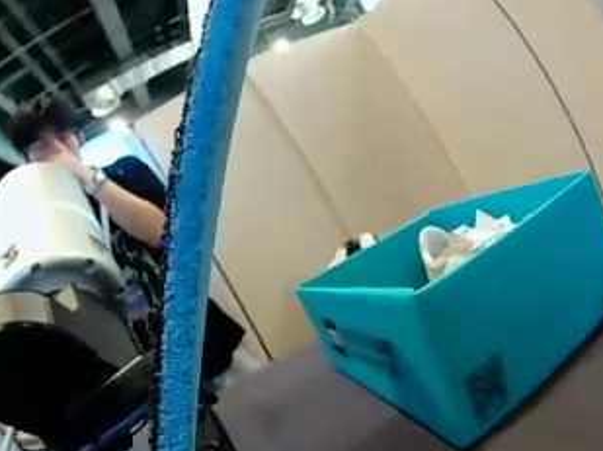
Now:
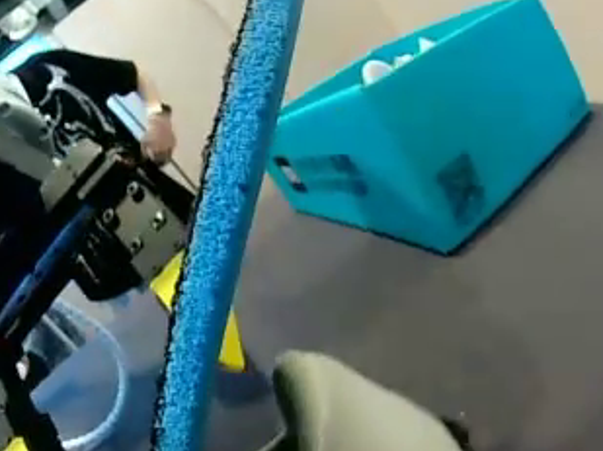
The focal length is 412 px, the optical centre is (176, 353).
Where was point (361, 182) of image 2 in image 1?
[397, 367]
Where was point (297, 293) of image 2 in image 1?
out of view
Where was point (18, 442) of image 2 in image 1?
out of view
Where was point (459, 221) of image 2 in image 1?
[479, 419]
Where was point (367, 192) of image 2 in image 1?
[401, 377]
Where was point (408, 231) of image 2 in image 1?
[431, 421]
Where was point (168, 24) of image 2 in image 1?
[243, 140]
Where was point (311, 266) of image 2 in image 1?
[338, 434]
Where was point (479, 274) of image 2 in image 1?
out of view
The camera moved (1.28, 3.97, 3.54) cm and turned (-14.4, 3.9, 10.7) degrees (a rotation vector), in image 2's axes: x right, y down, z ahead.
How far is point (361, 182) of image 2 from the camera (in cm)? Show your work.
In image 1: (397, 367)
Lens distortion: too large to triangulate
Estimated depth ≈ 30.9 cm
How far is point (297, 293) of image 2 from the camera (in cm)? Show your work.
In image 1: out of view, so can't triangulate
Estimated depth ≈ 38.8 cm
